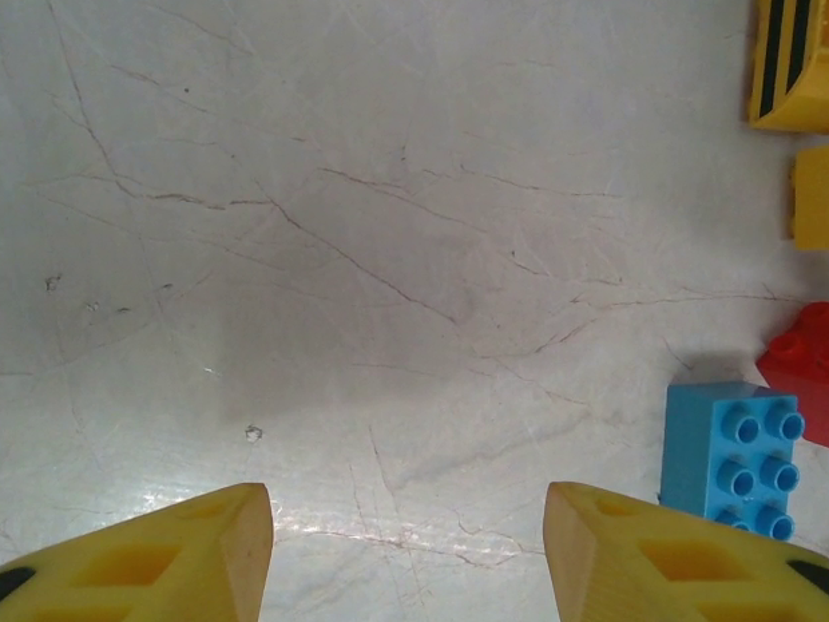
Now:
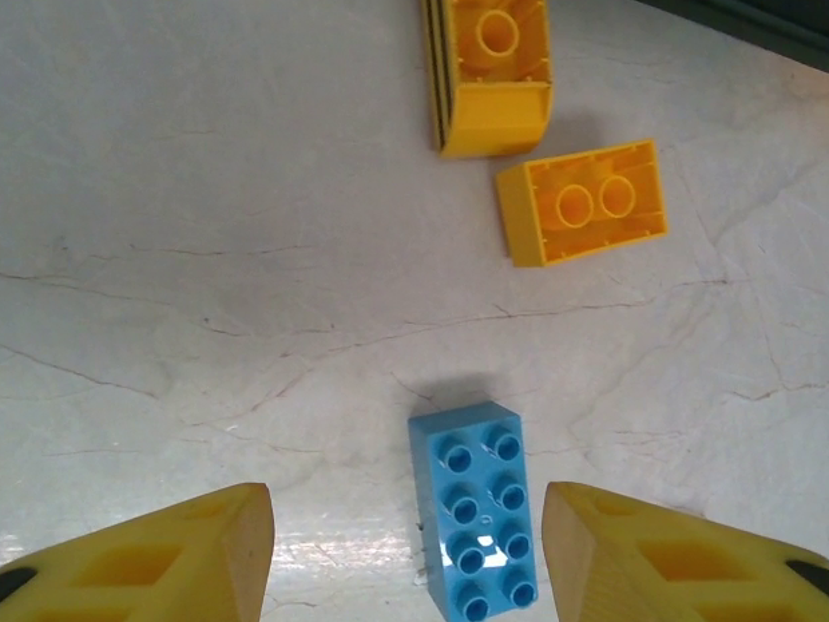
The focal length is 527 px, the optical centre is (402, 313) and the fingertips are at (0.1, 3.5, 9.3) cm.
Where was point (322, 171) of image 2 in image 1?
[639, 123]
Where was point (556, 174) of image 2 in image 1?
out of view
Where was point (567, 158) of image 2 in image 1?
out of view
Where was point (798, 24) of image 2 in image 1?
out of view
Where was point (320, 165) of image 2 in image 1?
[637, 116]
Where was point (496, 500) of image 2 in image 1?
[769, 479]
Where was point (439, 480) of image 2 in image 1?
[718, 448]
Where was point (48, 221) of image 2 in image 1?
[394, 128]
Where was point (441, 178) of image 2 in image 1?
[742, 149]
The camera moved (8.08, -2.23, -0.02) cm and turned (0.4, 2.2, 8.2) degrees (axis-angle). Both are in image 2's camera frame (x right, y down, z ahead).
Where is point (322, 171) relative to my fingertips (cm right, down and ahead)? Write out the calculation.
Match in image 1: (639, 123)
Lens distortion: small
Without the rotation = (639, 123) rotated by (-0.4, -2.2, -8.2) degrees = (586, 100)
Disparity in x = 586 - 322 = 264 px
Pixels from centre = 586 - 402 = 184 px
Depth = (focal length * move right - pixels from centre * move ahead) / disparity = (527 * 8.08 - 184 * (-0.02)) / 264 = (4258.16 - (-3.68)) / 264 = 4261.84 / 264 = 16.1 cm
Right of the camera = (x - centre x) * depth / focal length = (322 - 402) * 16.1 / 527 = -2.4 cm
Down from the camera = (y - centre y) * depth / focal length = (171 - 313) * 16.1 / 527 = -4.3 cm
Offset = (right, down, depth) - fingertips = (-2.4, -4.3, 16.1) - (0.1, 3.5, 9.3) = (-2.5, -7.8, 6.8) cm
Between the fingers? no
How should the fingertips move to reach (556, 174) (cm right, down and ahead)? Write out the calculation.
Match in image 1: out of view, so can't triangulate
Estimated depth ≈ 16.4 cm
Right of the camera = (x - centre x) * depth / focal length = (556 - 402) * 16.4 / 527 = 4.8 cm
Down from the camera = (y - centre y) * depth / focal length = (174 - 313) * 16.4 / 527 = -4.3 cm
Offset = (right, down, depth) - fingertips = (4.8, -4.3, 16.4) - (0.1, 3.5, 9.3) = (4.7, -7.8, 7.1) cm
Between the fingers? no
